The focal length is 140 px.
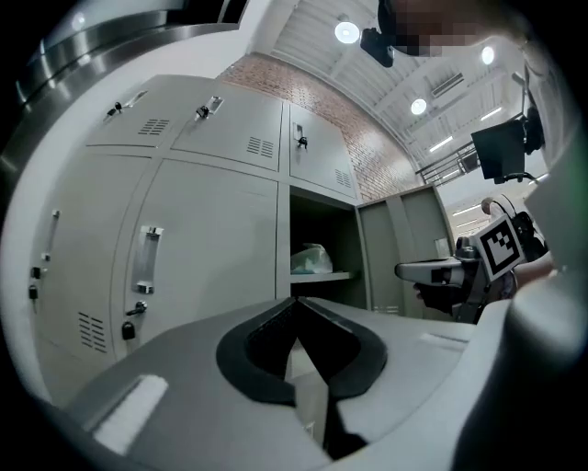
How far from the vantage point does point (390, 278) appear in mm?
330

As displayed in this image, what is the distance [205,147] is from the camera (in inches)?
9.76

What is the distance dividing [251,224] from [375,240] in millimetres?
352

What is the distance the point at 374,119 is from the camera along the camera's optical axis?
286.5cm

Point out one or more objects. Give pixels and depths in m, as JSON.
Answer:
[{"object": "bag", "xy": [310, 259], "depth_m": 0.400}]

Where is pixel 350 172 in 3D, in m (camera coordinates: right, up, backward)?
(0.215, 0.237, -0.489)

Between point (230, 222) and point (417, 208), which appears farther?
point (417, 208)

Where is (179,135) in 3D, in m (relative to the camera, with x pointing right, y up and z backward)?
(-0.264, 0.225, -0.223)

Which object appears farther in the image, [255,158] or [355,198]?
[355,198]

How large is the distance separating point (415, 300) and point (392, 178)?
2.38 metres

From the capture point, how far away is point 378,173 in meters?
1.69

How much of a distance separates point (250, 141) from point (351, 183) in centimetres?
36.1

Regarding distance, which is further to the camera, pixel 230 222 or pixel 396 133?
pixel 396 133

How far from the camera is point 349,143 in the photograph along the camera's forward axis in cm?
152.0

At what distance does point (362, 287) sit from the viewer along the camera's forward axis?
0.38m

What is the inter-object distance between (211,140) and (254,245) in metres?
0.27

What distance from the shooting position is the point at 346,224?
0.46 m

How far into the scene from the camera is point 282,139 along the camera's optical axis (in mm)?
366
